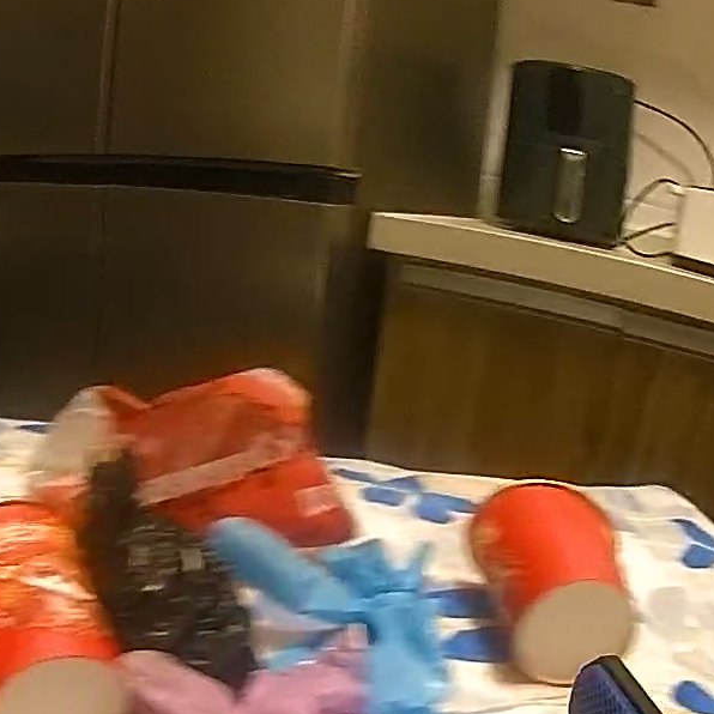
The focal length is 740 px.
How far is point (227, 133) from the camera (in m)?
0.862
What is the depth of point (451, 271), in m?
0.913
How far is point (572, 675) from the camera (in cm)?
27.6
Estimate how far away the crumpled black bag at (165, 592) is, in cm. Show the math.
Physical size ≈ 8.1 cm
Endpoints: (100, 462), (207, 677)
Size in pixels = √((207 − 100)² + (677 − 462)²) = 240 px
Distance from the camera = focal length × physical size / size in pixels = 740 × 8.1 / 240 = 25.0 cm
